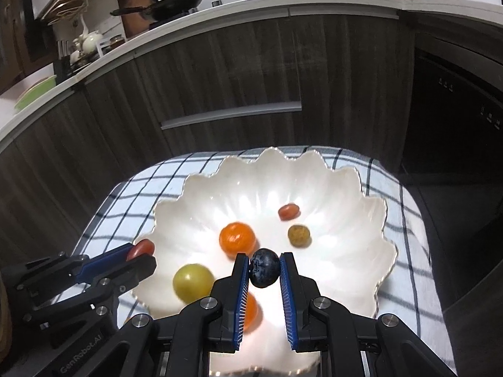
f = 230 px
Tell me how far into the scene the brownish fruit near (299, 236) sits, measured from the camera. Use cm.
Close to 25.9 cm.

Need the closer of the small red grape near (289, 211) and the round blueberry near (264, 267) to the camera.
The round blueberry, it seems.

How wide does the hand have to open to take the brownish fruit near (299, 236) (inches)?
The brownish fruit near (299, 236): about 1.1 in.

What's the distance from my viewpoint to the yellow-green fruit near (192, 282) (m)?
Estimated at 0.212 m.

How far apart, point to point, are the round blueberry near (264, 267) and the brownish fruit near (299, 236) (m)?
They're about 0.154 m apart.

